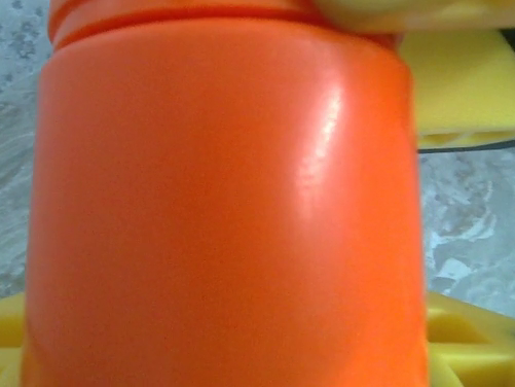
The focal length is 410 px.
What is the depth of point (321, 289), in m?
0.047
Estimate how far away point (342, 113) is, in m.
0.050
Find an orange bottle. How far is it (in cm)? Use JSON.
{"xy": [226, 238], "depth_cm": 4.6}
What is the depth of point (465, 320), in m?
0.065
